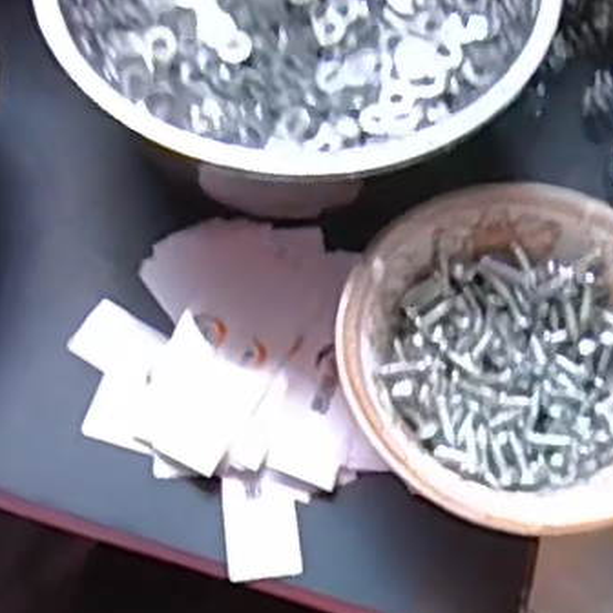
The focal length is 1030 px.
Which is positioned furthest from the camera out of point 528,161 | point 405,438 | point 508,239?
point 528,161

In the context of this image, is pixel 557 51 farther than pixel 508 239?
Yes

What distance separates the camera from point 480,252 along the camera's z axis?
0.37m

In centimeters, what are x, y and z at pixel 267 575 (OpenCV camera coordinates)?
(-1.3, 9.1, 34.4)

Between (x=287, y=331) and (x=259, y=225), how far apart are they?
0.171 ft

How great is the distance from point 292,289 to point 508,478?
0.356 ft

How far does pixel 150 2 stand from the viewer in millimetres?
385

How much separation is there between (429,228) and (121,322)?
121 millimetres

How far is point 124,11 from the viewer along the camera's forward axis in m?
0.38

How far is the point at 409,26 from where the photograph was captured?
14.44 inches

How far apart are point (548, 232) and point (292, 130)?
0.10m

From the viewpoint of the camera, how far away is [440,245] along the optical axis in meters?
0.36

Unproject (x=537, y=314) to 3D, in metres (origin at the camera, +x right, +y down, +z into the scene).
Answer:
(0.083, 0.003, 0.369)

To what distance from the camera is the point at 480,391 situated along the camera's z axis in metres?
0.35

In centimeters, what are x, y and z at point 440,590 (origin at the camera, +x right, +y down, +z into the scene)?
(4.6, 9.8, 35.6)

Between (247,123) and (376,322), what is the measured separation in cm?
8.3

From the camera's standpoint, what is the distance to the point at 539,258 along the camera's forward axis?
37.2cm

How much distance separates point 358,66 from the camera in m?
0.37

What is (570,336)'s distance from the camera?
1.204ft

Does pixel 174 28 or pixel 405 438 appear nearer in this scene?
pixel 405 438

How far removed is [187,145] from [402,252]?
83 millimetres

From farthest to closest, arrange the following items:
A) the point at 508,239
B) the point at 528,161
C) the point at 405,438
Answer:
the point at 528,161 > the point at 508,239 > the point at 405,438

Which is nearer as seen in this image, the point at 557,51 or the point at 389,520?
the point at 389,520
